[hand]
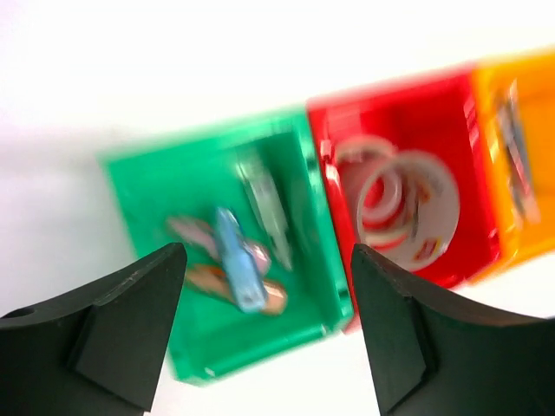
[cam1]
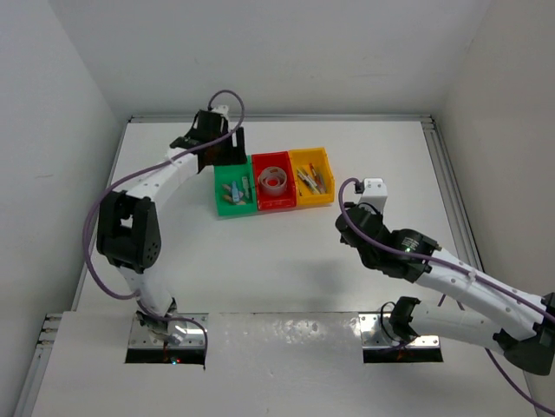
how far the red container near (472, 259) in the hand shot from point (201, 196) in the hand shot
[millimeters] 219 mm
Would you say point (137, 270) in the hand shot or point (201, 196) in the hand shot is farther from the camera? Point (201, 196) in the hand shot
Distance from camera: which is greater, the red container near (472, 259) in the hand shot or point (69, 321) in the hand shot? The red container near (472, 259) in the hand shot
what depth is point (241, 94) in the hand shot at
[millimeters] 269 mm
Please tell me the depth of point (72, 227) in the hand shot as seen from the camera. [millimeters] 256 mm
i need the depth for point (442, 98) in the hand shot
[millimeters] 244 mm
